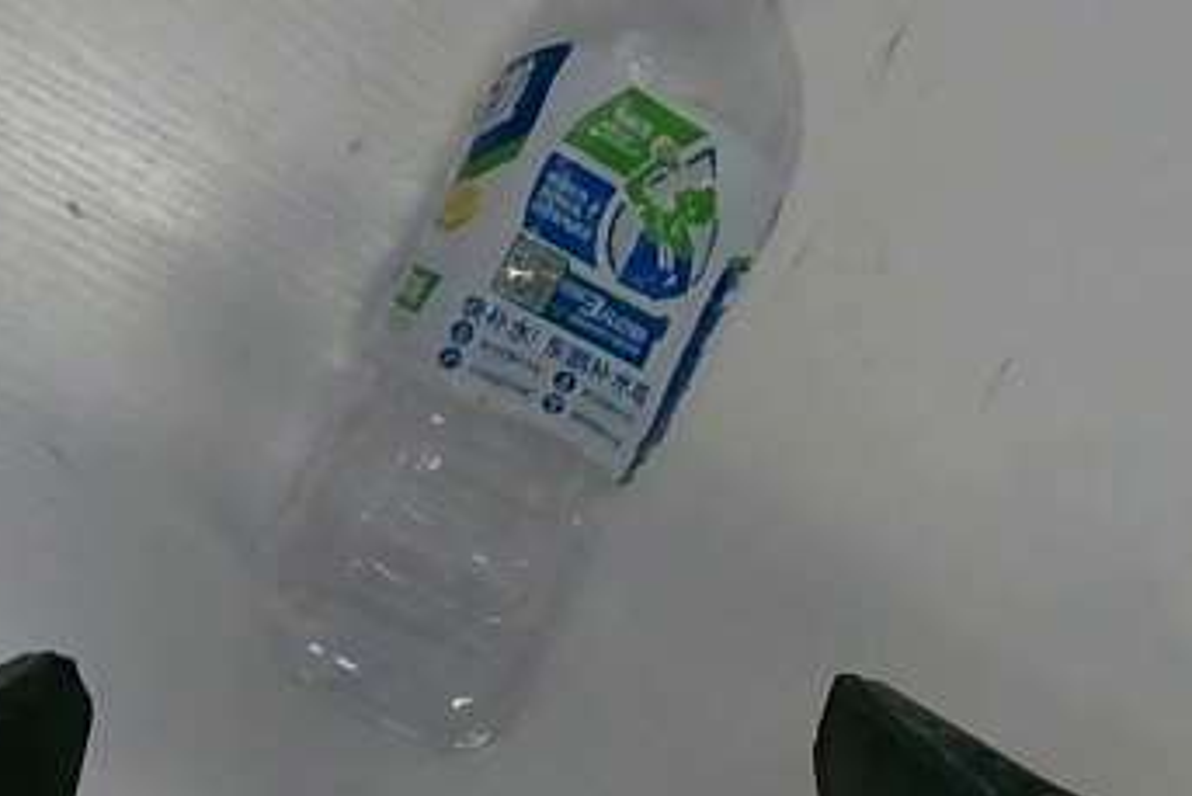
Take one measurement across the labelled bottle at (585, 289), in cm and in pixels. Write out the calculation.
True size ≈ 5.9 cm
Opposite edges: (436, 212), (701, 349)
Size in the image = √((701 − 436)² + (349 − 212)²) = 298 px
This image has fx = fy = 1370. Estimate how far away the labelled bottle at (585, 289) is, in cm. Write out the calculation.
Depth = focal length × true size / size in the image = 1370 × 5.9 / 298 = 27.1 cm
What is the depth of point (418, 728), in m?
0.282
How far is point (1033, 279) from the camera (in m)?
0.348
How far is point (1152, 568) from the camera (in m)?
0.369
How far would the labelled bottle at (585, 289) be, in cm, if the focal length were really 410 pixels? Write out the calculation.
Depth = focal length × true size / size in the image = 410 × 5.9 / 298 = 8.1 cm
